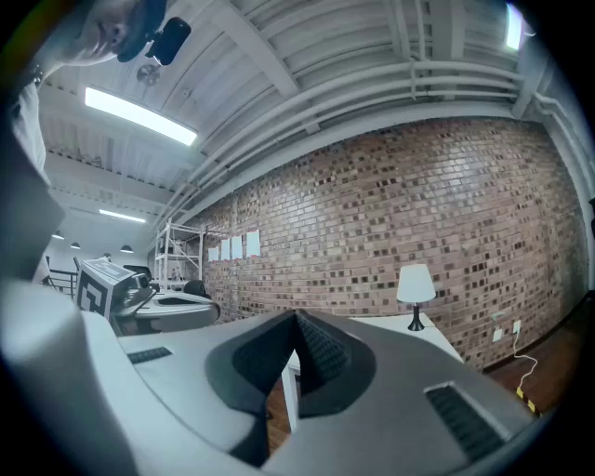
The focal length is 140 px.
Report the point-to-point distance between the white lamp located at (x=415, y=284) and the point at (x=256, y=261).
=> 1.362 meters
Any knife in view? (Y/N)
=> N
